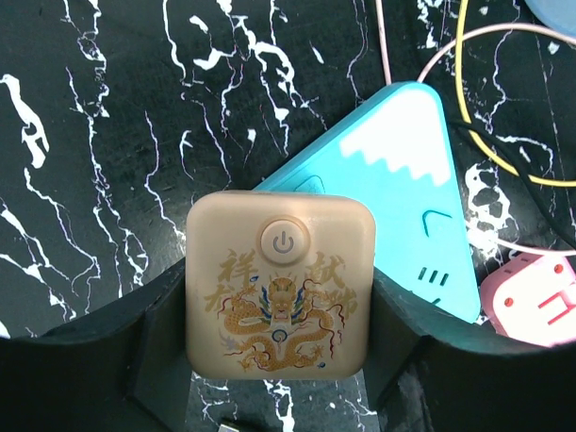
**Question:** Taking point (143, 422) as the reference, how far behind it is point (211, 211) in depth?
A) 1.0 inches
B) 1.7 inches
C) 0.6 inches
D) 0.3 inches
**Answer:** A

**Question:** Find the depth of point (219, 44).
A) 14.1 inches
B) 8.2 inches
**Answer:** B

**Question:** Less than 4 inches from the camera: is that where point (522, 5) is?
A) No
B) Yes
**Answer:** A

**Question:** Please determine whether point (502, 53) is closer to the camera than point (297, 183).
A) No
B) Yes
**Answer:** A

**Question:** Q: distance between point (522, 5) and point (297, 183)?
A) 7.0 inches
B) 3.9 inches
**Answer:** A

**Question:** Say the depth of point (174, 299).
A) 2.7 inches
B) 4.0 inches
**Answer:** B

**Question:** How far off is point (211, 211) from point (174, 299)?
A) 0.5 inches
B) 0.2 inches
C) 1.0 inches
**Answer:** C

